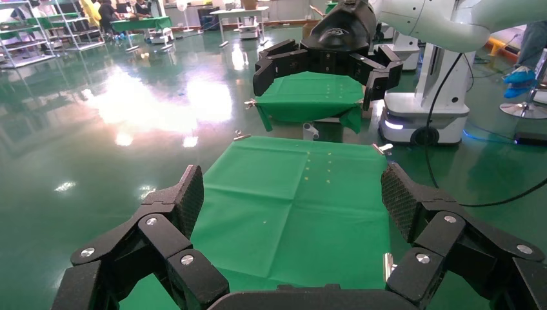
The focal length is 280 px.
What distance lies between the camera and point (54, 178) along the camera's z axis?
5.267ft

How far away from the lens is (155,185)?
1.55 m

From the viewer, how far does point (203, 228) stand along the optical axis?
0.74 meters

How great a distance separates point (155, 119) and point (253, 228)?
1.88 meters

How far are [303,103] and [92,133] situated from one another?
1656 mm

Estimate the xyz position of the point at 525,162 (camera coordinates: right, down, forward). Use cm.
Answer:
(128.9, 2.0, 142.7)

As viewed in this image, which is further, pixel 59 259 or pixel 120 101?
pixel 120 101

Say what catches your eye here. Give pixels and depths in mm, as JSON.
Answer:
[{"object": "green cloth", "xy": [296, 206], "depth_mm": 804}]

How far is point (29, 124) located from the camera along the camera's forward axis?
227.9 cm

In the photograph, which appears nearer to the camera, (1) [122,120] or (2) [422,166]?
(2) [422,166]

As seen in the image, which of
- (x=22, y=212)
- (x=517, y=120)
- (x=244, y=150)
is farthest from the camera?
(x=517, y=120)

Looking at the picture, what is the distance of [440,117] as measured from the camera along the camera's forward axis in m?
1.49

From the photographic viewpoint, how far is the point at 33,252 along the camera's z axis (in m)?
1.15

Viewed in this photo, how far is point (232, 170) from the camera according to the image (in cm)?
94.7

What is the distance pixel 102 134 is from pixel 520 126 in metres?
2.86

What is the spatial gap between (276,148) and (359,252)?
1.682 feet

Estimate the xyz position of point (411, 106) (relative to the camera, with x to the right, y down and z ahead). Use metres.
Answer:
(0.750, -0.286, 1.531)

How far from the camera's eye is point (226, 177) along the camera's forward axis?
915mm
